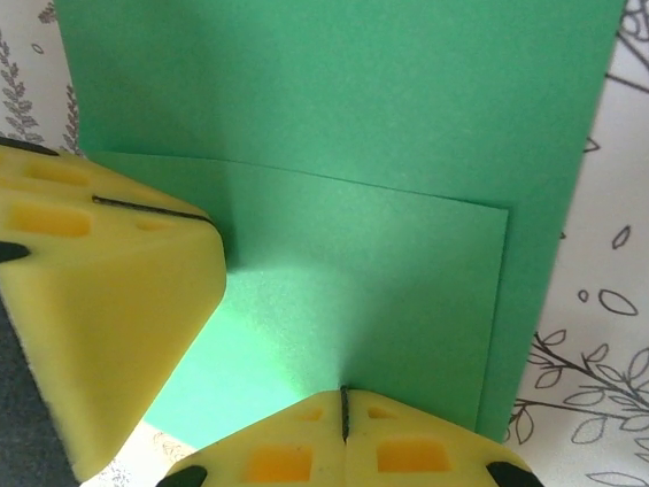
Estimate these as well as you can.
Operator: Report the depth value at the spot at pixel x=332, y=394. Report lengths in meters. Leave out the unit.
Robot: 0.087
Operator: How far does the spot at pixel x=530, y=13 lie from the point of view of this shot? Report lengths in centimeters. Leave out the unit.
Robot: 5.1
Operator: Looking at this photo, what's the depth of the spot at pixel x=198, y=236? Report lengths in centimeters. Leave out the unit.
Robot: 7.7
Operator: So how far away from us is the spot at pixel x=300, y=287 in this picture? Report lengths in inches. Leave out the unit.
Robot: 3.3
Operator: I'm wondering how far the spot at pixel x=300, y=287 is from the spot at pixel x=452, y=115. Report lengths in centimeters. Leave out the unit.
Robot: 4.2
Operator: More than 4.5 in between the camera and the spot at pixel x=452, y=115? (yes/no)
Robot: no
